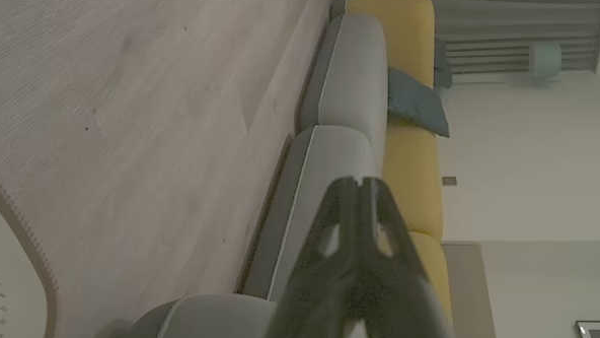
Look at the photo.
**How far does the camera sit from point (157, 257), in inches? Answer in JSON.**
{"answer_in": 41.5}

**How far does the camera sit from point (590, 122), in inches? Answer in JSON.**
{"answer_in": 139.2}

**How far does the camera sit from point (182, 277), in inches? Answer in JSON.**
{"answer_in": 45.7}

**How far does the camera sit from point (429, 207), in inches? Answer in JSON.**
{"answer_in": 96.8}

